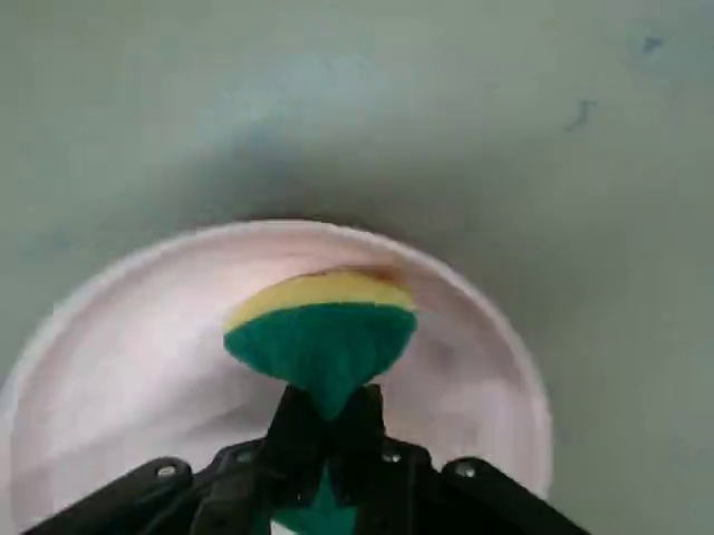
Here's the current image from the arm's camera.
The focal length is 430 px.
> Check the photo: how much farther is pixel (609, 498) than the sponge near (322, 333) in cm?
6.2 cm
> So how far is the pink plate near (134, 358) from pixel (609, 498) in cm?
22.2 cm
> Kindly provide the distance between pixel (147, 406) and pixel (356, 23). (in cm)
16.2 cm
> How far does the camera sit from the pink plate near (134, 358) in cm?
16.2 cm
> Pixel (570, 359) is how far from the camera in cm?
18.5 cm
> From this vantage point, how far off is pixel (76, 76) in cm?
14.5 cm
